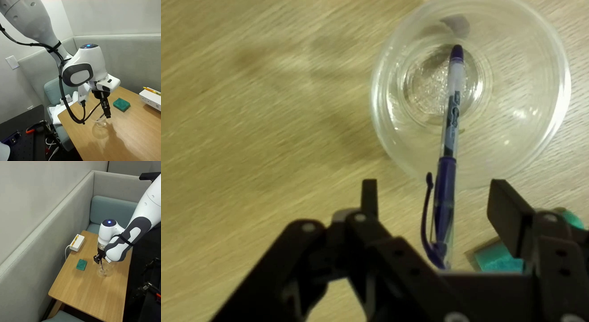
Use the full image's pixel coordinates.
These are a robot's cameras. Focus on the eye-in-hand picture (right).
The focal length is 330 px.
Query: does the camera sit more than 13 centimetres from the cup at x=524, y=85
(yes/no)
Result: Yes.
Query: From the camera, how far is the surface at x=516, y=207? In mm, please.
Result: 134 millimetres.
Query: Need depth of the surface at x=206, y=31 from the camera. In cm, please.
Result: 21.7 centimetres.
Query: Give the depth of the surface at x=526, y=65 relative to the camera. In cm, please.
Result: 22.3 centimetres.
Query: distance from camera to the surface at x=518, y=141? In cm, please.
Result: 24.1 centimetres.
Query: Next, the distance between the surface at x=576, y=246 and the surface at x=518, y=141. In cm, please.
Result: 15.4 centimetres.
